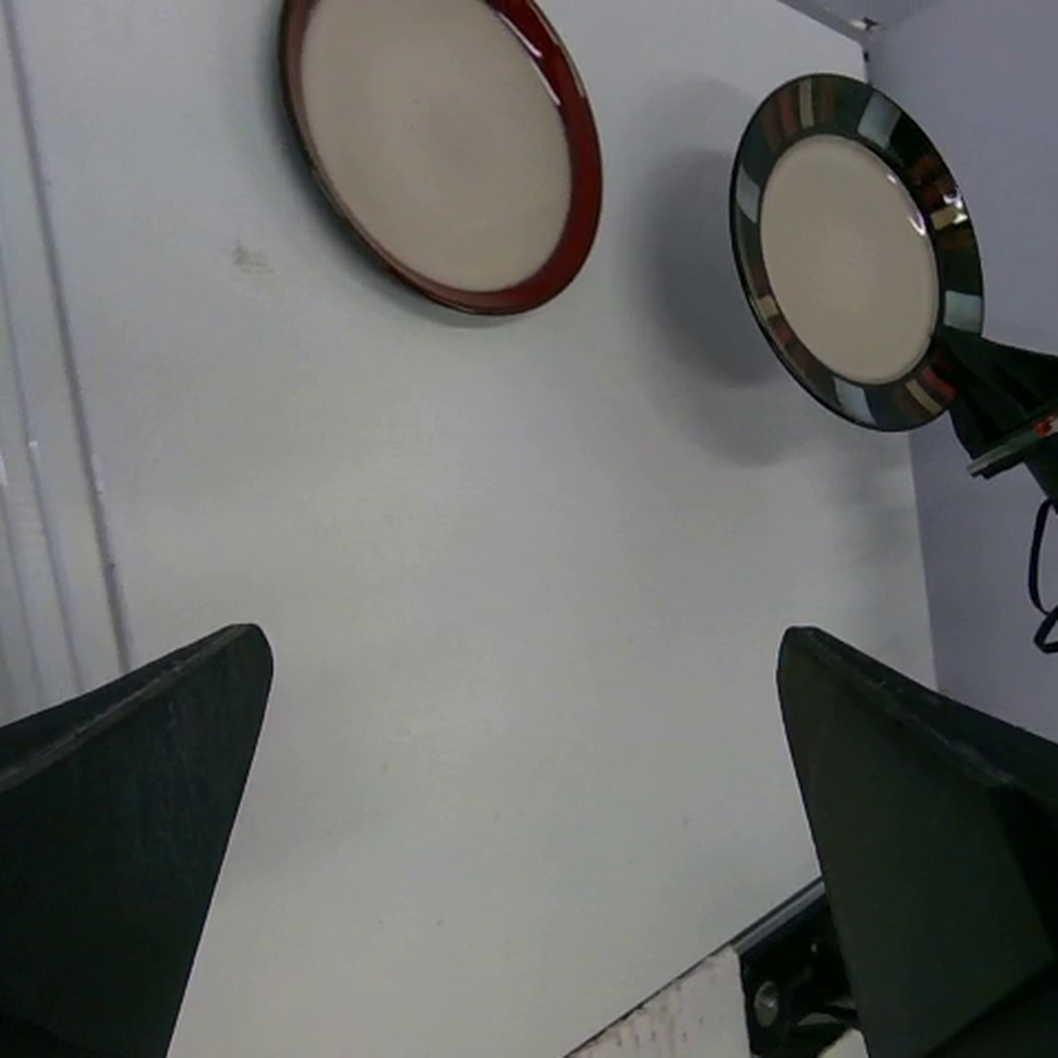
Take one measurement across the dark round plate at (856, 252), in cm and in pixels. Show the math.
Real span ≈ 21.9 cm
Edges: (799, 81), (914, 426)
Span in the image = √((914 − 799)² + (426 − 81)²) = 364 px
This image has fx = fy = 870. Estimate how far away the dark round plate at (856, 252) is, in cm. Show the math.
Distance from the camera = focal length × real span ÷ span in the image = 870 × 21.9 ÷ 364 = 52.3 cm
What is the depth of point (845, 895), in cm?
11.7
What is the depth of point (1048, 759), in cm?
8.7
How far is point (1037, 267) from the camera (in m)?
0.76
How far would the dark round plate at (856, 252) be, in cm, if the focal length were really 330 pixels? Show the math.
Distance from the camera = focal length × real span ÷ span in the image = 330 × 21.9 ÷ 364 = 19.9 cm
